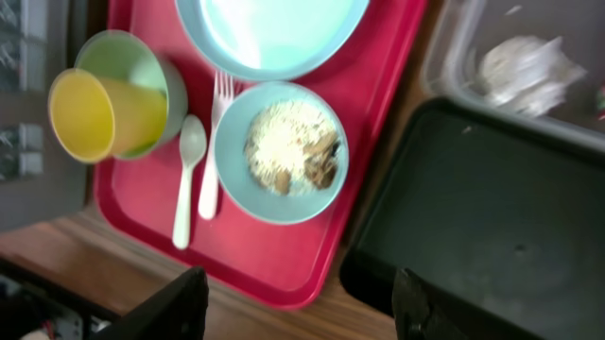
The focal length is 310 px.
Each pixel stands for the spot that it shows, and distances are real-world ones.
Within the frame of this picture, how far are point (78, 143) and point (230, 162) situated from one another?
0.140 meters

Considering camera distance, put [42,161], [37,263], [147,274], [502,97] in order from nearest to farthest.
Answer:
[502,97], [42,161], [147,274], [37,263]

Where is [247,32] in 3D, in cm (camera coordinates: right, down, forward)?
(-4.9, -12.9, 28.8)

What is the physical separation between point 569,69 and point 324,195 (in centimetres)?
18.8

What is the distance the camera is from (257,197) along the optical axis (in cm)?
29.3

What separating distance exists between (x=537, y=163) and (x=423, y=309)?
0.235 meters

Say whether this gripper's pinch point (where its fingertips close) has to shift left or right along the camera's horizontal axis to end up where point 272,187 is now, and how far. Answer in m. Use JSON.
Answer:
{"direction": "left", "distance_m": 0.026}

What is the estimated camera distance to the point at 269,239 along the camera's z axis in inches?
12.99

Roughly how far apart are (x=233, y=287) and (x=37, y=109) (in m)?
0.282

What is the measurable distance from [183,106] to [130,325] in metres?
0.281

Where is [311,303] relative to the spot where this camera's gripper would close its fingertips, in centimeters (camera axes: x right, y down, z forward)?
(1.3, 11.1, 23.7)

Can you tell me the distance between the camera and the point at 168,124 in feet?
0.952

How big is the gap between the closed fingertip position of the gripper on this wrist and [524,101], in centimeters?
16.3

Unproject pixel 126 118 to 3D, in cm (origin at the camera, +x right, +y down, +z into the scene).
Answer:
(-14.8, -4.3, 26.0)

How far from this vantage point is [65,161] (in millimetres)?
366

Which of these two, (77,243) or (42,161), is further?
(77,243)

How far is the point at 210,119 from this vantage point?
0.321 meters

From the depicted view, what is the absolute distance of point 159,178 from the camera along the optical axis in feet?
1.177

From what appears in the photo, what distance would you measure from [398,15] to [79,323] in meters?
0.535

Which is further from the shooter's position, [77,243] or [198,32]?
[77,243]

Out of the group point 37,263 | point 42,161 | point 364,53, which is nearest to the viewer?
point 364,53

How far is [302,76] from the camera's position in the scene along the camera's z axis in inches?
11.15

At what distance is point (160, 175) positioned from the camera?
0.357 m

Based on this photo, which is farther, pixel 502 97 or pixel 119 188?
pixel 119 188

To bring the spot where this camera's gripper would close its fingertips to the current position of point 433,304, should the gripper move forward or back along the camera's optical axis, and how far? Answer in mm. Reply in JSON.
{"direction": "back", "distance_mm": 26}

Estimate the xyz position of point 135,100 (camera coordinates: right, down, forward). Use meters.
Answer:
(-0.147, -0.062, 0.274)

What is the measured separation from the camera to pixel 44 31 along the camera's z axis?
301mm
